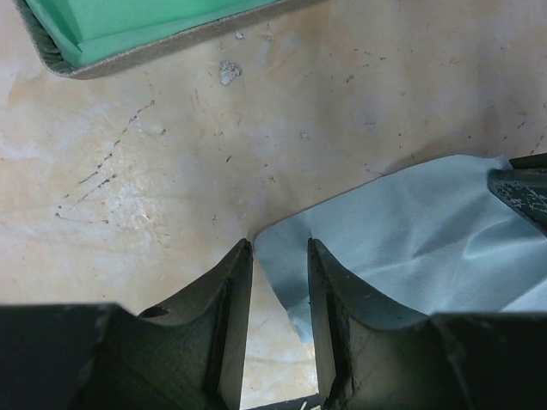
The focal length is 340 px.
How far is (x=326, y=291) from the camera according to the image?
0.090 meters

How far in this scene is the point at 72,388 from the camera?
0.098 feet

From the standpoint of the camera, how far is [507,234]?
145 mm

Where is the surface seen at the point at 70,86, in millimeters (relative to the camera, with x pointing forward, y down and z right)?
(134, -47, -81)

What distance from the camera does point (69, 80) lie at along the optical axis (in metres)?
0.133

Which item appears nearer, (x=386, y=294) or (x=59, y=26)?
(x=59, y=26)

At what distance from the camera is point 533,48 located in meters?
0.130

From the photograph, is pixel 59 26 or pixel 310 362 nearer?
pixel 59 26

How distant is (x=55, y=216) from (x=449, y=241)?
17.3 centimetres

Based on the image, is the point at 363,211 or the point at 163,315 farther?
the point at 363,211

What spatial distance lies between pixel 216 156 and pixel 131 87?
43mm

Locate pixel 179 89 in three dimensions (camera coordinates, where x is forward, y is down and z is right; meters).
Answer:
(0.134, -0.046, -0.037)

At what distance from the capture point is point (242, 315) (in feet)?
0.335

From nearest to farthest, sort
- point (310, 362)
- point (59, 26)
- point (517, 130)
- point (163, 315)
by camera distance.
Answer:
point (163, 315), point (59, 26), point (517, 130), point (310, 362)

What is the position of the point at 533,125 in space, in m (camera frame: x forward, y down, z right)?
(0.138, -0.033, 0.109)

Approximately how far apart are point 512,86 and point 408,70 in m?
0.044

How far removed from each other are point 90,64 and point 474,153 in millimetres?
155

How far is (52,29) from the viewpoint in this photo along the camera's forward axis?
0.117 meters

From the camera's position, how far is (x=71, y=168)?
0.467 ft

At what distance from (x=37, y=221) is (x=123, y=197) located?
1.62 inches

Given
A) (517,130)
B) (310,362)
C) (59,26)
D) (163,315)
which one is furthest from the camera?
(310,362)

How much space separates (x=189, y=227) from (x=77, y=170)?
0.053m

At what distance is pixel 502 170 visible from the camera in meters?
0.131
